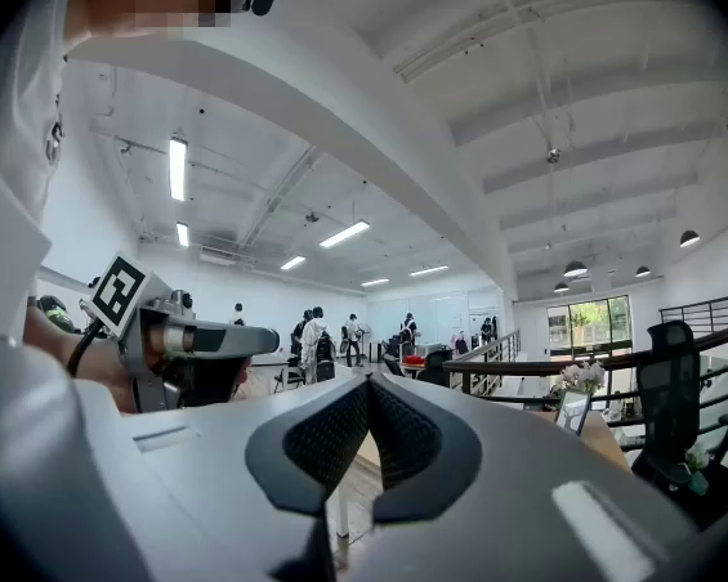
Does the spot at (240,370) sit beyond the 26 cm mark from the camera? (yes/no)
no
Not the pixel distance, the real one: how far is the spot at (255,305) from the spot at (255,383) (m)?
They're about 2.506 m apart.
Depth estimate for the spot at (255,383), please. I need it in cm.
Approximately 368.9 cm.
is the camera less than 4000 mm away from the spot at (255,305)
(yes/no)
no
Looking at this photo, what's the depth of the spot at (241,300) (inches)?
Around 205.2 in.
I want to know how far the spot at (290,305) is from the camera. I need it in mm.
Roughly 6111 mm.
